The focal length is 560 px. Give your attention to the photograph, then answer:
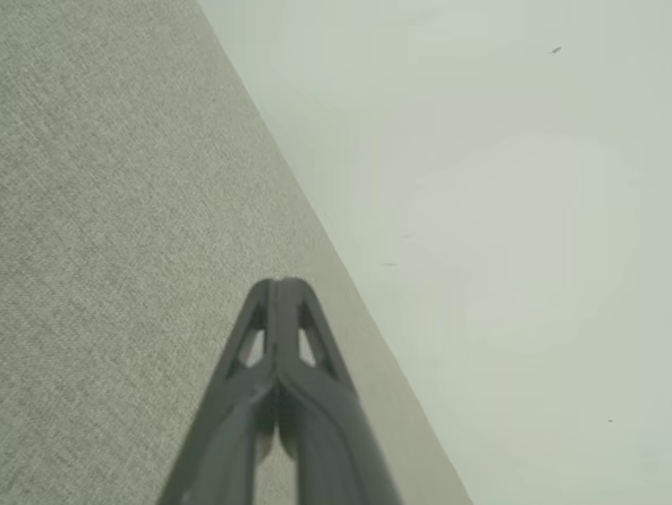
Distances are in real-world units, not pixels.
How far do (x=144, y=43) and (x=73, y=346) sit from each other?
158mm

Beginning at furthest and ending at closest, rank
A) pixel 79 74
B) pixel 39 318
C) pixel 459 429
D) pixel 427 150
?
pixel 459 429 > pixel 427 150 > pixel 79 74 > pixel 39 318

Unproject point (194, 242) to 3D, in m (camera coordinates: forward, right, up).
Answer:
(0.243, -0.064, 0.005)

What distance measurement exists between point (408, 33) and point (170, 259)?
39.1 cm

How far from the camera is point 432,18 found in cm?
51.4

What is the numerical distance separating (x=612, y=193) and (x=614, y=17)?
184mm

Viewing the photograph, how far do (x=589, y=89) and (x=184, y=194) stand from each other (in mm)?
448

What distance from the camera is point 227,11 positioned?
51.9 centimetres

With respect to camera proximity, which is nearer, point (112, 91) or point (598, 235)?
point (112, 91)

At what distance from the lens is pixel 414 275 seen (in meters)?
0.700

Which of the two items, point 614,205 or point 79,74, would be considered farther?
point 614,205

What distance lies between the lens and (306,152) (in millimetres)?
607

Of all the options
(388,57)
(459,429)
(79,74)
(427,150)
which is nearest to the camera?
(79,74)

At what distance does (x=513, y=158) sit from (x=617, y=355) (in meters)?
0.323

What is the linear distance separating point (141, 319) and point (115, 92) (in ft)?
0.320

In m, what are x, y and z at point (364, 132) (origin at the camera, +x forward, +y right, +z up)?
(0.588, 0.028, 0.127)

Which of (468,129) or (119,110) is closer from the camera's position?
(119,110)

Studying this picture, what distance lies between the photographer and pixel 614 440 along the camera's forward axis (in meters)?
0.845

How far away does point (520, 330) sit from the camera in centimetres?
73.9

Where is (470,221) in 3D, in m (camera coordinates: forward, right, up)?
(0.645, 0.149, 0.035)

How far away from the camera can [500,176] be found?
60.8cm

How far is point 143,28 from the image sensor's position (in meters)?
0.259

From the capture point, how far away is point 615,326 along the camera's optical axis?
2.356ft
